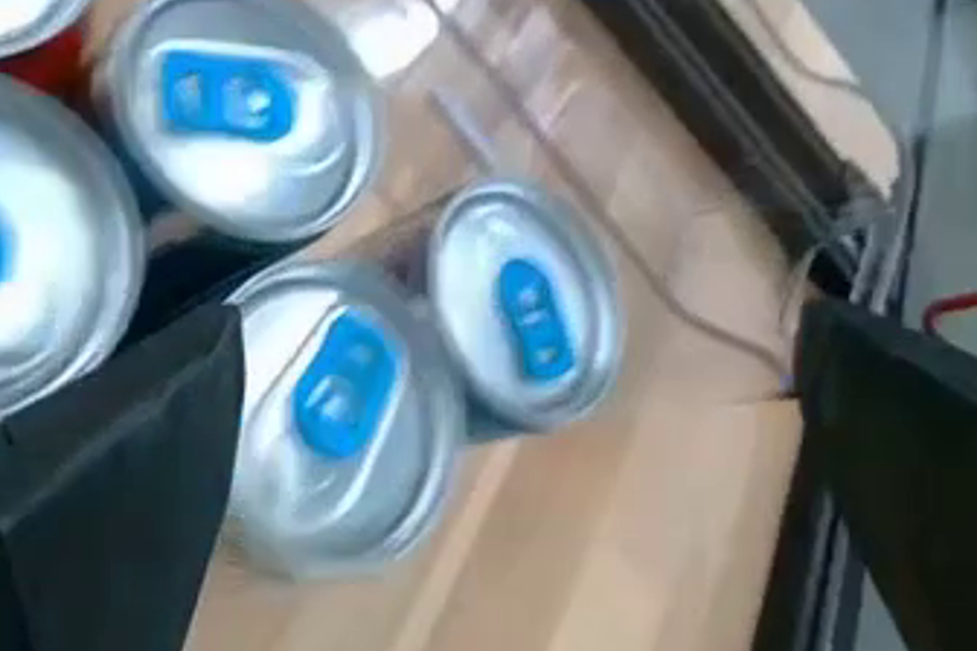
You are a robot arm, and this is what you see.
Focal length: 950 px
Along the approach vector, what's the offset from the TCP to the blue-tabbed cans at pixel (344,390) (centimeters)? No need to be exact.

Around 4 cm forward.

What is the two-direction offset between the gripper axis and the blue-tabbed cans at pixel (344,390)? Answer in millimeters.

The sideways and vertical offset from the gripper's axis to the blue-tabbed cans at pixel (344,390) is 25 mm left and 31 mm down.

